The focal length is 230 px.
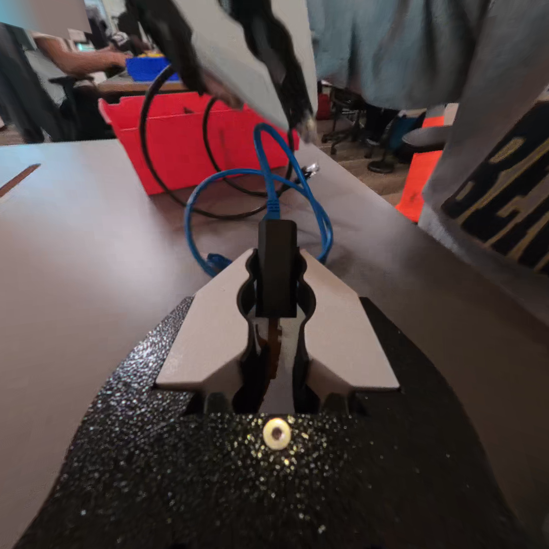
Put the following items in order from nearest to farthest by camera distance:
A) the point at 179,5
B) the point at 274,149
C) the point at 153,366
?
1. the point at 153,366
2. the point at 179,5
3. the point at 274,149

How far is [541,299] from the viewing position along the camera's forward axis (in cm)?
21.6

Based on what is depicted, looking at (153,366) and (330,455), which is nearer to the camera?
(330,455)

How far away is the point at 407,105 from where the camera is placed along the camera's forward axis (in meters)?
0.312

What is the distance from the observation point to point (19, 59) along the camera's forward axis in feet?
4.186

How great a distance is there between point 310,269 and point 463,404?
5.89 inches

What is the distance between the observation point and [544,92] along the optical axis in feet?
0.648

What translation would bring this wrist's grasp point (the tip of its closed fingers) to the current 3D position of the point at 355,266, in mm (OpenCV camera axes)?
(89, 6, 102)

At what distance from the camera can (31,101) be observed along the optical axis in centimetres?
138.8

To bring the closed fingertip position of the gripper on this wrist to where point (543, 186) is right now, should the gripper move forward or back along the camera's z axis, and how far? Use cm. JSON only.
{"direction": "forward", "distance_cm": 5.5}

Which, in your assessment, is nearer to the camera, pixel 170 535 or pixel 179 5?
pixel 170 535

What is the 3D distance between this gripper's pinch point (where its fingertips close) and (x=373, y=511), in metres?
0.127

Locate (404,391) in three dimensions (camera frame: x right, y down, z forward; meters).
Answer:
(0.035, 0.031, 0.062)

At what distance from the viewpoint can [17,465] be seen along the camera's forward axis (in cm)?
13.1

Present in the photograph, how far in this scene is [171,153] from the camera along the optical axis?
33.9 centimetres

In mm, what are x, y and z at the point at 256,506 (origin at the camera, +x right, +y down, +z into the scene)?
(-3, 41, 40)

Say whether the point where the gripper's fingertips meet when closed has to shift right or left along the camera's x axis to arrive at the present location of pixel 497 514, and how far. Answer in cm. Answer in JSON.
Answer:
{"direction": "right", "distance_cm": 4.1}

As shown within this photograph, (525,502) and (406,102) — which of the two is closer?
(525,502)

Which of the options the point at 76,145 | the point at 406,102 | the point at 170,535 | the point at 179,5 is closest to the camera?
the point at 170,535

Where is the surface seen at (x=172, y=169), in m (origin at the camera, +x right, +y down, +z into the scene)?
(-0.157, -0.161, 0.355)

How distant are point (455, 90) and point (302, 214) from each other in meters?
0.238

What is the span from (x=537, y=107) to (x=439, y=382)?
0.291 m

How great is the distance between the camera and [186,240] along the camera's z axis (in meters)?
0.286

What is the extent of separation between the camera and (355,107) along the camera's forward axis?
233.6 cm

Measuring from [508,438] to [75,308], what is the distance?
0.340 metres

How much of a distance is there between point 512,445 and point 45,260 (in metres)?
0.435

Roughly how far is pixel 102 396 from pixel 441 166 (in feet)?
1.401
